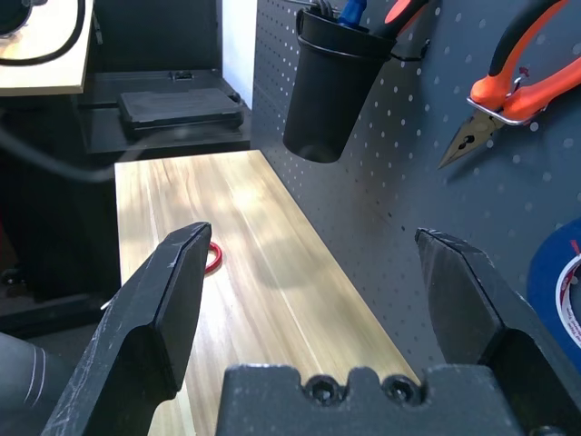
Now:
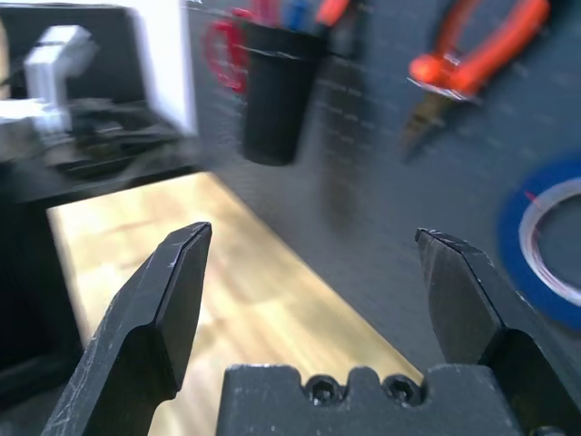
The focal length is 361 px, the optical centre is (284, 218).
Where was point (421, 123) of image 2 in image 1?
[470, 142]
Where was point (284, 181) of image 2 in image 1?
[327, 174]
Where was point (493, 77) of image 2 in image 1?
[556, 105]
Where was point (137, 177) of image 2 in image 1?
[192, 145]
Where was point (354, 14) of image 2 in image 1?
[426, 19]
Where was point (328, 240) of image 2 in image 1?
[359, 239]
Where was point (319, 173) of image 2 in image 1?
[361, 172]
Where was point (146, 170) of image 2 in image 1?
[202, 139]
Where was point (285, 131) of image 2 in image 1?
[331, 127]
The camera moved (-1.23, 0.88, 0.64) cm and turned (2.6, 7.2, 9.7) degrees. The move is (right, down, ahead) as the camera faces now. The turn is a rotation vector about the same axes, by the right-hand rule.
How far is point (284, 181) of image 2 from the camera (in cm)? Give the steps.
Same point in image 1: (327, 174)
Lens distortion: small
Without the rotation = (327, 174) rotated by (-2.6, -7.2, -9.7) degrees = (275, 188)
Disparity in x = 275 - 284 = -9 px, too small to triangulate
Estimated depth ≈ 51.5 cm
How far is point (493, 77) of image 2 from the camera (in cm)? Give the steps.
Same point in image 1: (556, 105)
Lens distortion: small
Without the rotation = (556, 105) rotated by (-2.6, -7.2, -9.7) degrees = (469, 94)
Disparity in x = 469 - 493 = -24 px
Pixels from centre = 469 - 284 = 185 px
Depth = (focal length * move right - pixels from centre * move ahead) / disparity = (361 * (-1.23) - 185 * 0.64) / (-24) = (-444.03 - 118.4) / (-24) = -562.43 / (-24) = 23.4 cm
